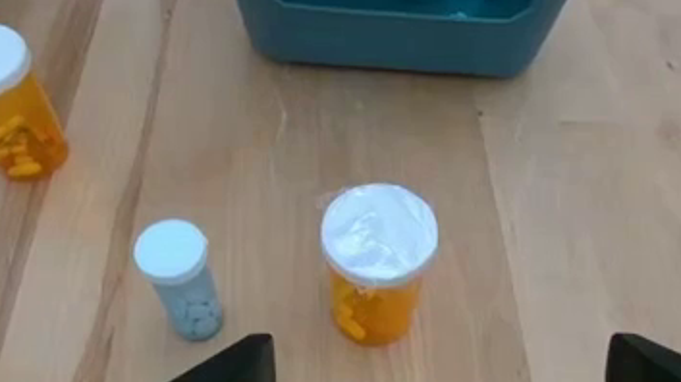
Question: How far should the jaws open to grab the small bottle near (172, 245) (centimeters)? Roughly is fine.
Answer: Approximately 2 cm.

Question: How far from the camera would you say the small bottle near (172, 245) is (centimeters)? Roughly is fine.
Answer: Approximately 24 cm.

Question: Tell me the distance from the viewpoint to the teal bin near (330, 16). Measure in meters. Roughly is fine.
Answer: Approximately 0.34 m.

